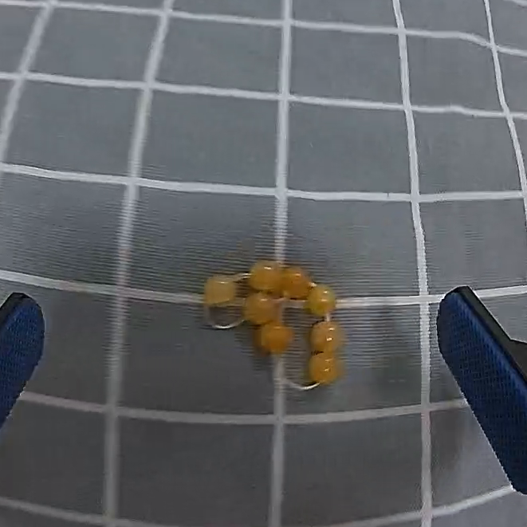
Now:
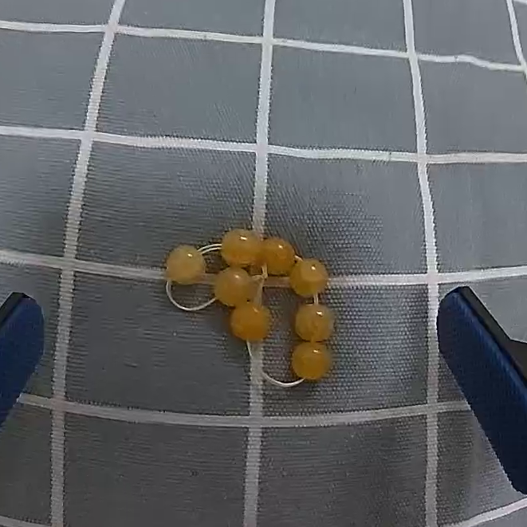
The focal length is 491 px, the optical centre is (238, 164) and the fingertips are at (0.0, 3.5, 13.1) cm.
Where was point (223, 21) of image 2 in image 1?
[245, 79]
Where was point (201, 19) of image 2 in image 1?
[226, 77]
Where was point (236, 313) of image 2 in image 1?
[262, 330]
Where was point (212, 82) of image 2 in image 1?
[237, 134]
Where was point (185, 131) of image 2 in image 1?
[216, 177]
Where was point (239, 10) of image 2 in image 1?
[258, 69]
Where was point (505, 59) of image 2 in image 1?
[489, 107]
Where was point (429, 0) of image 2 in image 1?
[423, 55]
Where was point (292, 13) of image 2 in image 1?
[304, 71]
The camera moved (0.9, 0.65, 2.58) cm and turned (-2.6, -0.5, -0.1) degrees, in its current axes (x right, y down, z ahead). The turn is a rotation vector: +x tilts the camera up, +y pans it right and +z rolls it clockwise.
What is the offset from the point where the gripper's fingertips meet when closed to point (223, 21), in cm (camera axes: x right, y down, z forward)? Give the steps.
In image 1: (245, 79)
Lens distortion: too large to triangulate
Depth by eye ~ 15.5 cm
Right of the camera = (x - centre x) * depth / focal length = (223 - 238) * 15.5 / 491 = -0.5 cm
Down from the camera = (y - centre y) * depth / focal length = (21 - 164) * 15.5 / 491 = -4.5 cm
Offset = (right, down, depth) - fingertips = (-0.5, -4.5, 15.5) - (0.0, 3.5, 13.1) = (-0.5, -8.0, 2.4) cm
Between the fingers? no
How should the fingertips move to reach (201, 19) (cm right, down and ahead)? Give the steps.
In image 1: (226, 77)
Lens distortion: too large to triangulate
Depth by eye ~ 15.4 cm
Right of the camera ~ -1.2 cm
Down from the camera ~ -4.7 cm
Offset = (right, down, depth) - fingertips = (-1.2, -4.7, 15.4) - (0.0, 3.5, 13.1) = (-1.2, -8.2, 2.3) cm
Between the fingers? no
